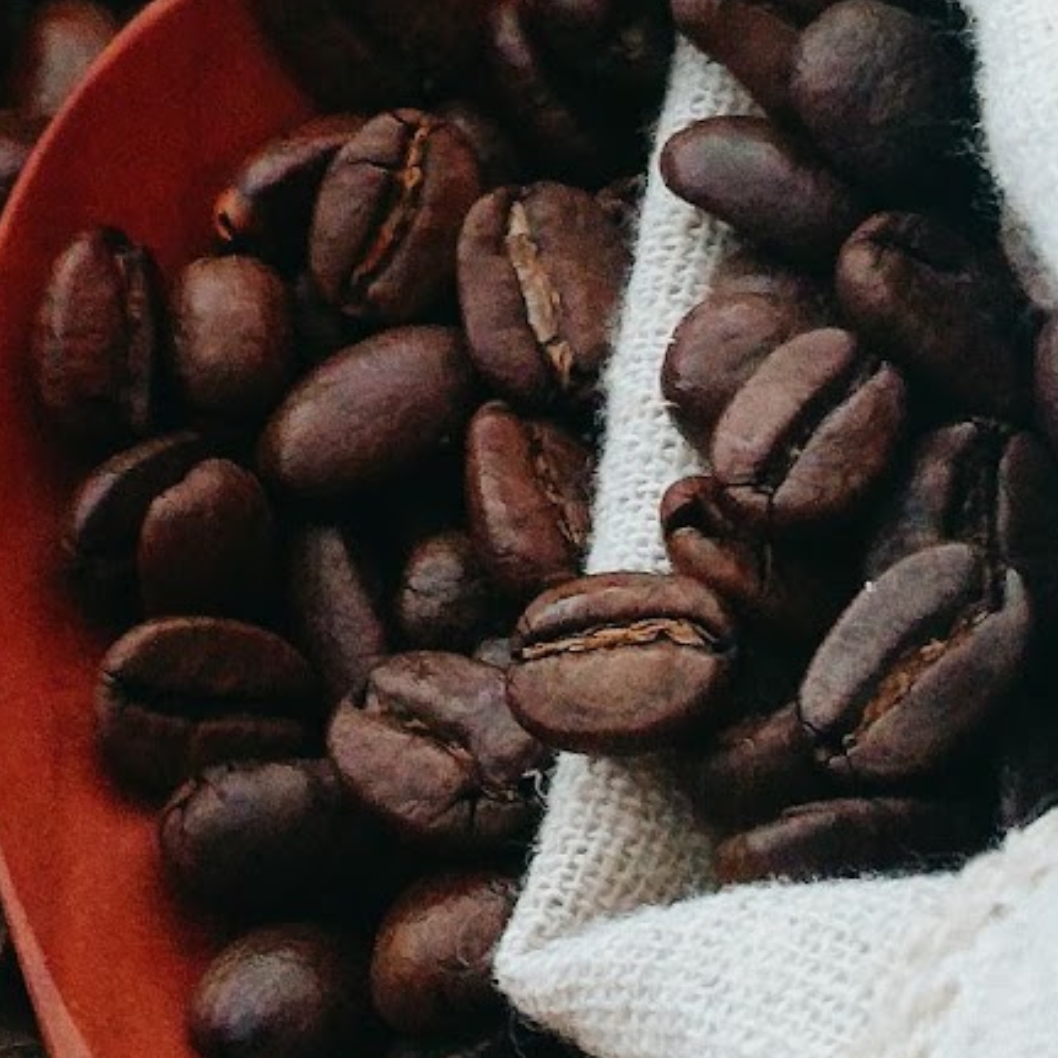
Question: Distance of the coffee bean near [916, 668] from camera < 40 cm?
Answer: yes

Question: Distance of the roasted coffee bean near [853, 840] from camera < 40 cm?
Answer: yes

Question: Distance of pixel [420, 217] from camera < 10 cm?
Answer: no

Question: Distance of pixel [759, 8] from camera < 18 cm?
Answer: no

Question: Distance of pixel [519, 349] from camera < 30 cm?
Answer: yes

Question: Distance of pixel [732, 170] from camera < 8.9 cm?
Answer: no

